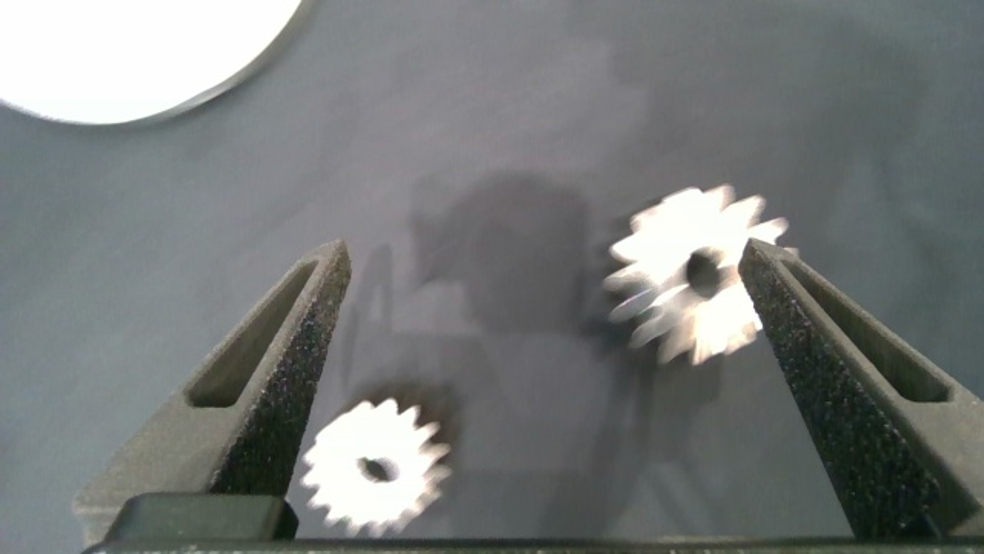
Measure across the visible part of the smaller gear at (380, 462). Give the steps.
Actual size ≈ 4.1 cm
Edges: (327, 511), (420, 426)
Apparent size = sqrt((420 - 327)^2 + (511 - 426)^2) = 126 px
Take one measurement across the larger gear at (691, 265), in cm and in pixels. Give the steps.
Actual size ≈ 5.2 cm
Edges: (666, 361), (711, 190)
Apparent size = sqrt((711 - 666)^2 + (361 - 190)^2) = 177 px
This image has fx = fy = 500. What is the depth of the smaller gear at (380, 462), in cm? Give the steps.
Depth = focal length * actual size / apparent size = 500 * 4.1 / 126 = 16.3 cm
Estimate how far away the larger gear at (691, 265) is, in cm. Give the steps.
Depth = focal length * actual size / apparent size = 500 * 5.2 / 177 = 14.7 cm
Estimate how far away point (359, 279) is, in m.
0.173
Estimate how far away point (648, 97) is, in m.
0.164
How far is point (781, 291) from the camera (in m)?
0.104
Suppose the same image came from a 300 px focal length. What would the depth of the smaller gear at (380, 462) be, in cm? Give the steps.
Depth = focal length * actual size / apparent size = 300 * 4.1 / 126 = 9.8 cm
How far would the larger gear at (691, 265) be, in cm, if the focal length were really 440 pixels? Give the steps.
Depth = focal length * actual size / apparent size = 440 * 5.2 / 177 = 12.9 cm
